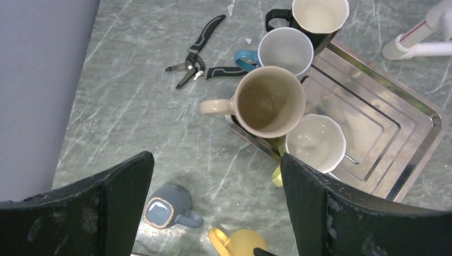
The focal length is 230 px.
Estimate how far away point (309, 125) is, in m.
0.33
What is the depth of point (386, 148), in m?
0.42
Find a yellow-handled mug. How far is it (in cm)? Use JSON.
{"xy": [314, 142], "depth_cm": 39.0}
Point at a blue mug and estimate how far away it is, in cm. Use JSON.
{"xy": [284, 52], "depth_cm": 36.3}
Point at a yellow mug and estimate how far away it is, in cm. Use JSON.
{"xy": [236, 245], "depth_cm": 35.3}
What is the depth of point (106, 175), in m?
0.10
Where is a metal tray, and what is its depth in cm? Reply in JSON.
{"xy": [394, 125], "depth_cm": 42.4}
